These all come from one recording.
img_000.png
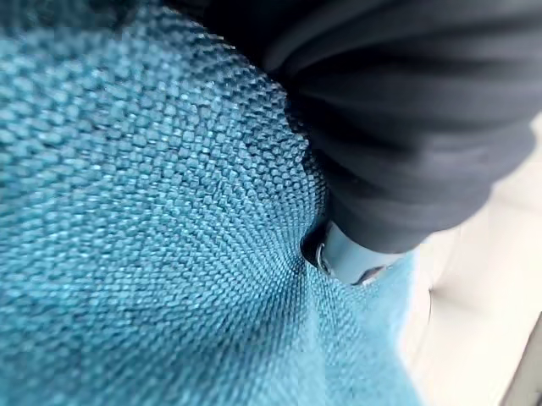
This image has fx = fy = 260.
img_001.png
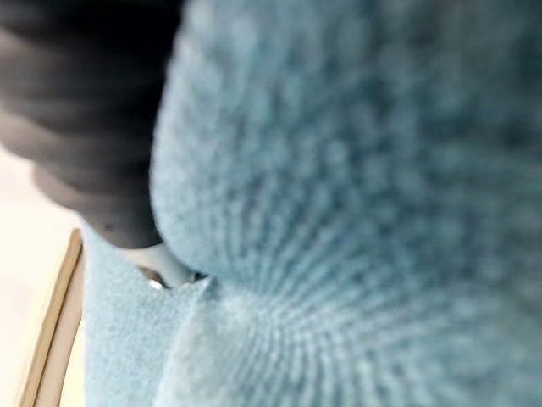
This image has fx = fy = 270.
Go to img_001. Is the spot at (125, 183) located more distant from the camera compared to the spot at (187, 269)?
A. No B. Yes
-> A. No
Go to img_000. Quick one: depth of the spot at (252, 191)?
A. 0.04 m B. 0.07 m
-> B. 0.07 m
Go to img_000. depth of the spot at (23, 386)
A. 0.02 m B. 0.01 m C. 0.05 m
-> C. 0.05 m
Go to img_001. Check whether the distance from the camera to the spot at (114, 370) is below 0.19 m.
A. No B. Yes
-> B. Yes
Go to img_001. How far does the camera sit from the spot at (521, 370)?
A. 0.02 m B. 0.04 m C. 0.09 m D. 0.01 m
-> B. 0.04 m
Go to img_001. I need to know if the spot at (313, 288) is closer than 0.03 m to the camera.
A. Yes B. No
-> B. No
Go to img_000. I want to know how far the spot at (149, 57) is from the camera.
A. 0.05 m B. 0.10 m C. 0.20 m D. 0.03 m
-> A. 0.05 m
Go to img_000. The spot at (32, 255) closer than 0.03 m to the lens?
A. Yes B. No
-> B. No
